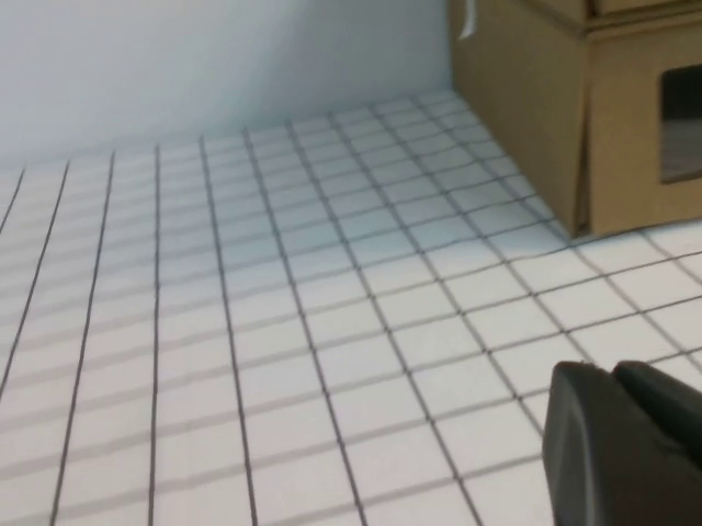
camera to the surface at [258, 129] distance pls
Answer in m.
about 0.735 m
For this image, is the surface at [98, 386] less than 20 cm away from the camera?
no
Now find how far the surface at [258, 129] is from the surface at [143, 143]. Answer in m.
about 0.130 m
